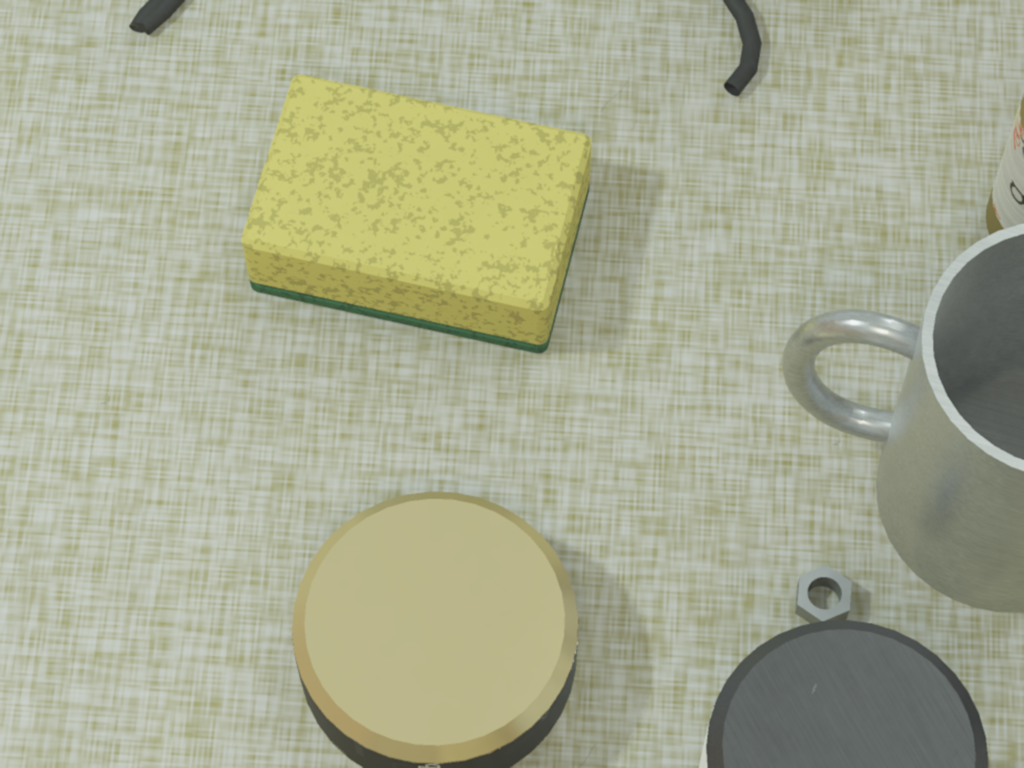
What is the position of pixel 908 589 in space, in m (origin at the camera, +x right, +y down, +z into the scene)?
(0.123, 0.064, 0.845)

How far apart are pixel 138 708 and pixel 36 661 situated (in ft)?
0.117

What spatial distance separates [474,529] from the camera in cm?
81.6

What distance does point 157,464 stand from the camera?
0.863 metres

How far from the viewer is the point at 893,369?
876mm

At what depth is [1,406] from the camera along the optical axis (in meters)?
0.871

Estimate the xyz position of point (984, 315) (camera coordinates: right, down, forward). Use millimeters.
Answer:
(142, -21, 821)

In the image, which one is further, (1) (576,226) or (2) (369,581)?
(1) (576,226)

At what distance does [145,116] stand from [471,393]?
150 mm

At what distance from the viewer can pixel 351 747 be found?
80.4 cm

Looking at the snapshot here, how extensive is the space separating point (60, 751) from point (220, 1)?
268mm

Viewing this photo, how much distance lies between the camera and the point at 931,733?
0.712 metres

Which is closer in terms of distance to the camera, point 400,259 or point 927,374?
point 927,374

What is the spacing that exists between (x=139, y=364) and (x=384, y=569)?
4.81 inches

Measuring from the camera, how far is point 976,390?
2.848 feet

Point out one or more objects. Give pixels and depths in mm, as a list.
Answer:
- mug (927, 446): 778 mm
- nut (828, 581): 840 mm

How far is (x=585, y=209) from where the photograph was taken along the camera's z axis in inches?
35.43

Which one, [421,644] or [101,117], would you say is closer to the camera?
[421,644]
